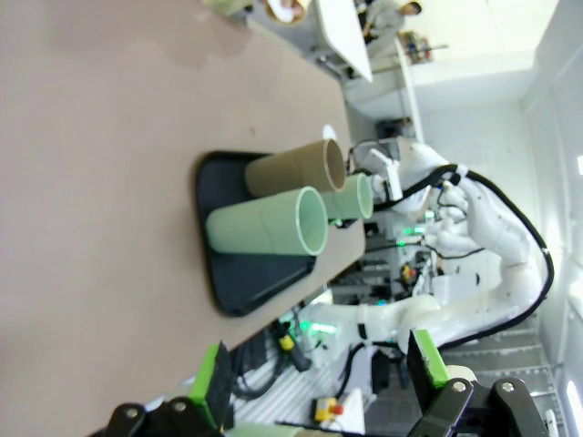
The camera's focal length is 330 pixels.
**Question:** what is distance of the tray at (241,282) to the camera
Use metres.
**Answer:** 0.534 metres

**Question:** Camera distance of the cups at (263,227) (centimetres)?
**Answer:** 41.0 centimetres

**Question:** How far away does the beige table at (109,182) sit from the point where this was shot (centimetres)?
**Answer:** 34.2 centimetres

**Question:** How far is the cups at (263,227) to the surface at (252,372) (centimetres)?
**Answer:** 50.1 centimetres

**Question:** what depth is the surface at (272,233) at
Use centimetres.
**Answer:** 40.4 centimetres

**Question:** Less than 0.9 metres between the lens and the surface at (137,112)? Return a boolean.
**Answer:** true

